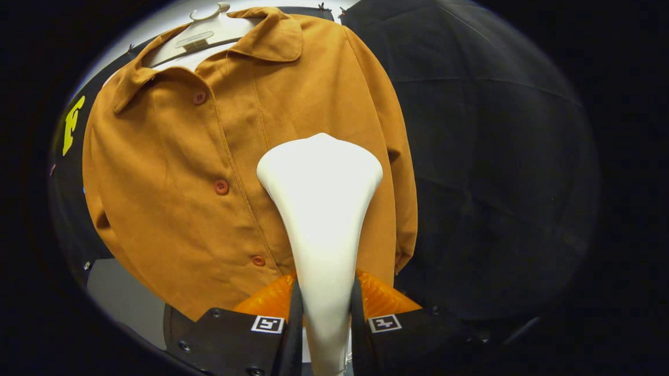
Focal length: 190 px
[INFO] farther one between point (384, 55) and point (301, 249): point (384, 55)
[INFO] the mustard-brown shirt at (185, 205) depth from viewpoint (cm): 14.2
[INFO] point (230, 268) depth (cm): 16.7
